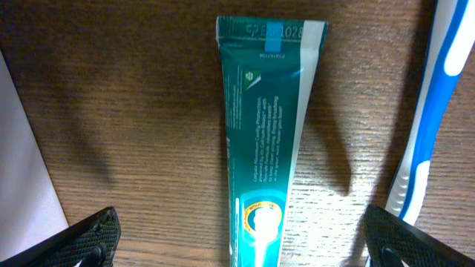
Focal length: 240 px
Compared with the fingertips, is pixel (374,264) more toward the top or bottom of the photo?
bottom
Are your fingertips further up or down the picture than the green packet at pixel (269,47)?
down
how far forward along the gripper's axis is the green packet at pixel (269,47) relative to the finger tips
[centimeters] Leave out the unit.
0.9
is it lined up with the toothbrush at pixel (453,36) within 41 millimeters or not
nope
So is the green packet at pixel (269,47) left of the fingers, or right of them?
right
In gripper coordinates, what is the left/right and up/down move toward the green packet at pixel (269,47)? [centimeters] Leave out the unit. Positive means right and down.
(1.1, -6.4)
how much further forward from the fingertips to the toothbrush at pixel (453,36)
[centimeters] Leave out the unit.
0.6
